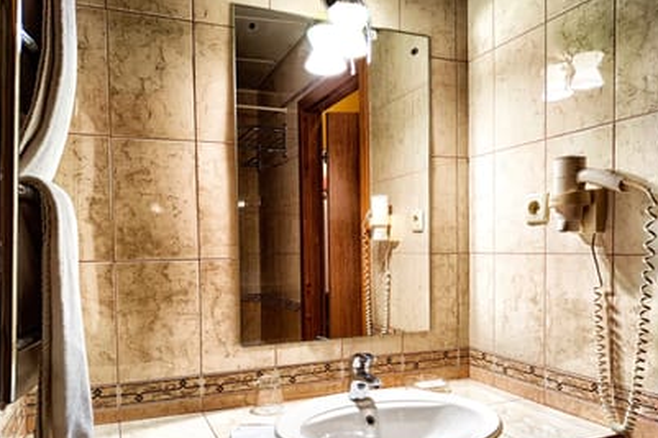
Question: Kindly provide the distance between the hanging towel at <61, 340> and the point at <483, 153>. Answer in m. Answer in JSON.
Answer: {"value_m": 1.30}

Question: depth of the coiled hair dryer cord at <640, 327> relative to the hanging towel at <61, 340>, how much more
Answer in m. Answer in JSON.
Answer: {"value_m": 0.46}

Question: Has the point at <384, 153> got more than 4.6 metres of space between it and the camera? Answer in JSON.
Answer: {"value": false}

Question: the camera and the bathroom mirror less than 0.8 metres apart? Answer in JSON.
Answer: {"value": false}

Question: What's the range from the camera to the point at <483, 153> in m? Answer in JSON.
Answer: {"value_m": 2.00}

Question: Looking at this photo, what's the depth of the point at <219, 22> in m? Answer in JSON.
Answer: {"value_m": 1.77}

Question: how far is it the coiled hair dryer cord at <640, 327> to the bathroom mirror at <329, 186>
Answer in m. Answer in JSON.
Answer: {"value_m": 0.82}

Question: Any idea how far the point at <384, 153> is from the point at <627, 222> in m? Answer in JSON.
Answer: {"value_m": 0.67}

